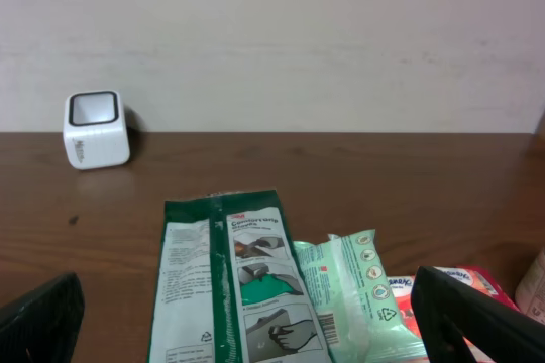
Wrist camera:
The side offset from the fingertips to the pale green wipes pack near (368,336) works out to nine centimetres right.
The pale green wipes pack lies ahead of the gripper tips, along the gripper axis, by nine centimetres.
